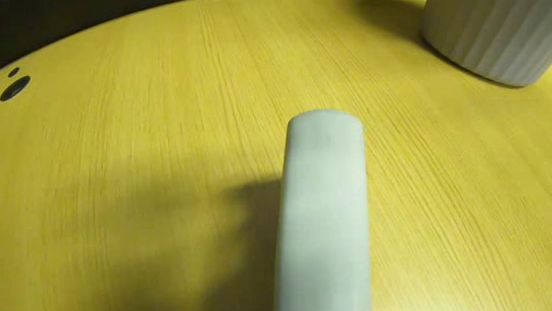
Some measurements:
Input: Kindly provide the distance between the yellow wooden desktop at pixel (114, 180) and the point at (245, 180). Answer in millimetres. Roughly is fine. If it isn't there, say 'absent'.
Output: 96 millimetres
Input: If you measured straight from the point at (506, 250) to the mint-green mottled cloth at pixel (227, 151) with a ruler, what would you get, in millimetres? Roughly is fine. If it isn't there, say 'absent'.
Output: absent
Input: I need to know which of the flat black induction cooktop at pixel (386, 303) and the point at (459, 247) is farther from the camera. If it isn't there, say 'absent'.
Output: absent
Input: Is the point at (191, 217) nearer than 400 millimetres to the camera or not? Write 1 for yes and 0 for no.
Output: 1
